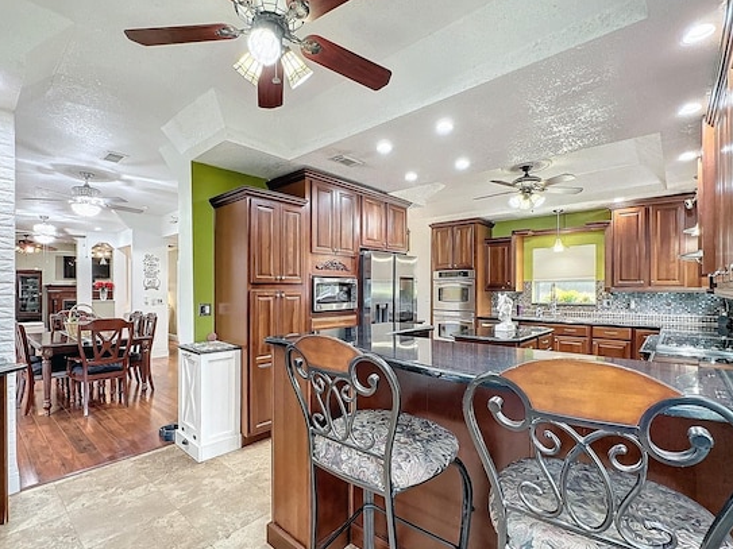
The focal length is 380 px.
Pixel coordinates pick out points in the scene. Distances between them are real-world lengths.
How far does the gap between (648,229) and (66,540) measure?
6475 mm

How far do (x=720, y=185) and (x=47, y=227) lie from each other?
381 inches

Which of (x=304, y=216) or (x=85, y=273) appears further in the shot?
(x=85, y=273)

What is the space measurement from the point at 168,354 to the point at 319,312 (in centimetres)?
539

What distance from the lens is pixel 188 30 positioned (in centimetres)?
175

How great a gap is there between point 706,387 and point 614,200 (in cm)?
508

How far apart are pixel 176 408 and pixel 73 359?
123 centimetres

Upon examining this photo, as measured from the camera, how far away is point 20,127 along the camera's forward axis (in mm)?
3538

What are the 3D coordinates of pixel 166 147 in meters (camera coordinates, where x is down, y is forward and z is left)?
(-1.26, 3.90, 2.00)

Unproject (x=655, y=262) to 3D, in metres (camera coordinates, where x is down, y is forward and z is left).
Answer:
(-0.15, 5.03, -3.76)

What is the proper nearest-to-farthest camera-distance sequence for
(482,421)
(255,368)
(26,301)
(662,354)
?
(482,421) → (662,354) → (255,368) → (26,301)

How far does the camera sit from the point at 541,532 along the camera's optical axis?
92 cm

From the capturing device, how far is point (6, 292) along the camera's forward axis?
253 centimetres

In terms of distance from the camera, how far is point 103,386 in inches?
189

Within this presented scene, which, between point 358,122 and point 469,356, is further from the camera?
point 358,122

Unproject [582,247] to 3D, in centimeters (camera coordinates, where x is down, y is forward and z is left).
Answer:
(-41, 603, -337)

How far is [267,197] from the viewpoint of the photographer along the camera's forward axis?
350 cm

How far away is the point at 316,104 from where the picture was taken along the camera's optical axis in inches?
128

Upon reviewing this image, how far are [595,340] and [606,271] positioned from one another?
1.02 meters

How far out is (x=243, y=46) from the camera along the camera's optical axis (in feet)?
8.32

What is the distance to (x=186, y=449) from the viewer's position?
3180 millimetres

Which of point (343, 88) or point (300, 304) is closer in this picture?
point (343, 88)

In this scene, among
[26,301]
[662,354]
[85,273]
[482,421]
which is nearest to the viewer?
[482,421]
